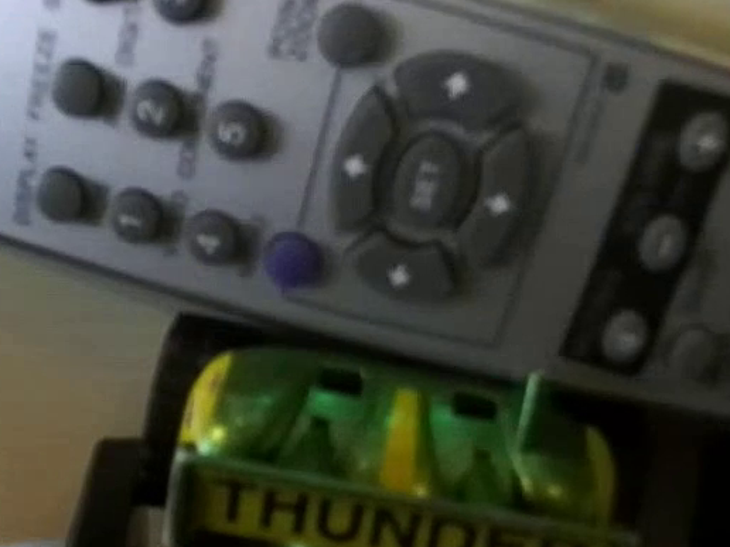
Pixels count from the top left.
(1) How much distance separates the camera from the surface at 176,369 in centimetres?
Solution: 14.2
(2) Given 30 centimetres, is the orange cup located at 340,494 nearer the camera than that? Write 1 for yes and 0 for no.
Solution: orange cup not visible
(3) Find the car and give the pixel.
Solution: 391,437
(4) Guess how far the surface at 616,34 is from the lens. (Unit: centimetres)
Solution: 12.0
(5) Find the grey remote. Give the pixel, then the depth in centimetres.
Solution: 299,77, 12.2 centimetres
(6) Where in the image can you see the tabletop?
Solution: 72,351
